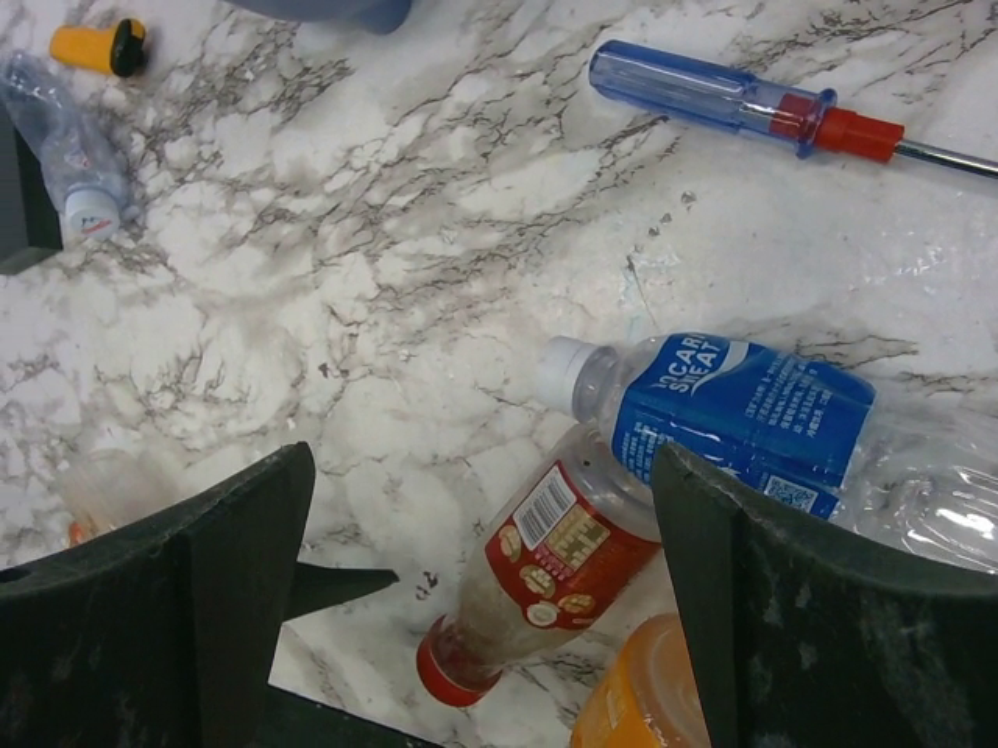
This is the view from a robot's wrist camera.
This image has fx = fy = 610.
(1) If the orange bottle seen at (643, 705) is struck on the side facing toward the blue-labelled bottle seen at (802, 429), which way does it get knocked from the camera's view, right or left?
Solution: left
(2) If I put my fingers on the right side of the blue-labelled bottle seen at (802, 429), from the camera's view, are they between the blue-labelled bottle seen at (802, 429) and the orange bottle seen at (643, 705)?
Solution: no
